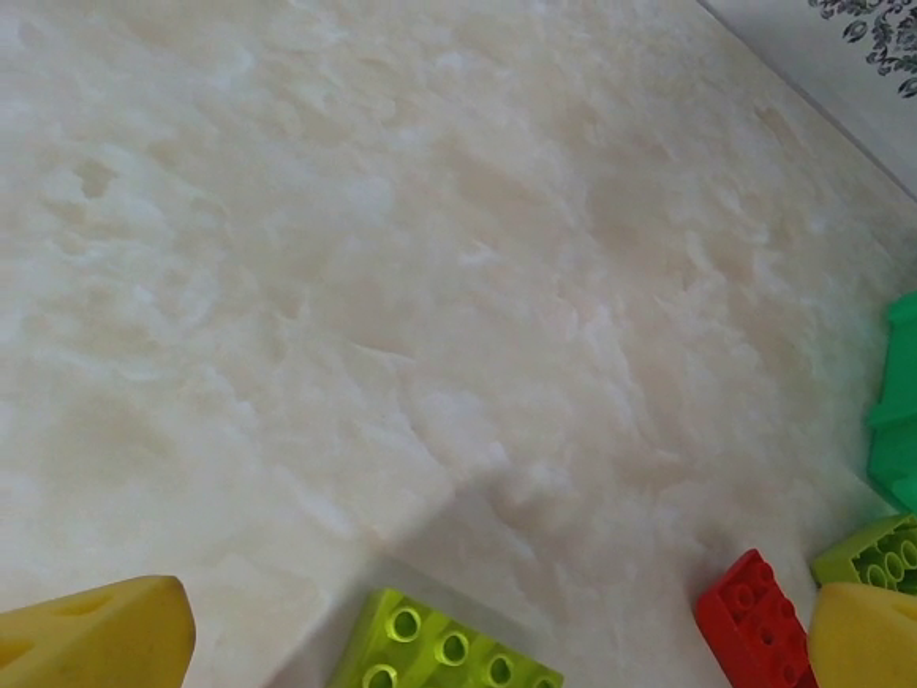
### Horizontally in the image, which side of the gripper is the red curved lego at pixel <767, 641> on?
Right.

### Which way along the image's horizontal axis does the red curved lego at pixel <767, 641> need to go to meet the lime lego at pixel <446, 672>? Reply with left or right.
Left.

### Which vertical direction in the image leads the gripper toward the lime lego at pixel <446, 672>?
Down.

